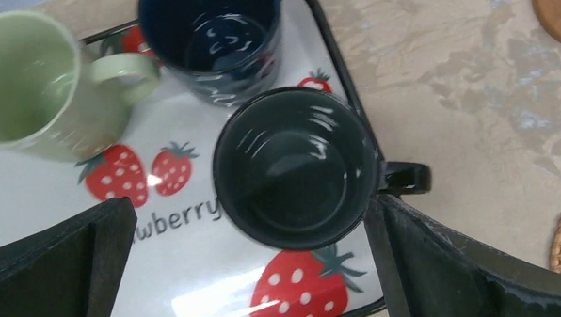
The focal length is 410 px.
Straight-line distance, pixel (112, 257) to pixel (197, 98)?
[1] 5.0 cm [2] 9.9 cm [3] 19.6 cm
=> [3] 19.6 cm
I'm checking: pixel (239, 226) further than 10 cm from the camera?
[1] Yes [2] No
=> [1] Yes
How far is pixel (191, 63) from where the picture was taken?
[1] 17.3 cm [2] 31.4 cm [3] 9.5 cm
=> [2] 31.4 cm
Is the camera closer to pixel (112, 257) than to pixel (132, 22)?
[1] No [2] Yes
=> [2] Yes
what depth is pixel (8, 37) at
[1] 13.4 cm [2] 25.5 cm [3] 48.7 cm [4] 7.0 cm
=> [2] 25.5 cm
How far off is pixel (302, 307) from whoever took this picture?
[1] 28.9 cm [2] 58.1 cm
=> [1] 28.9 cm
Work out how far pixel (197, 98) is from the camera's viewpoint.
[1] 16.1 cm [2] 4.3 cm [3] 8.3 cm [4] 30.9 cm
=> [4] 30.9 cm
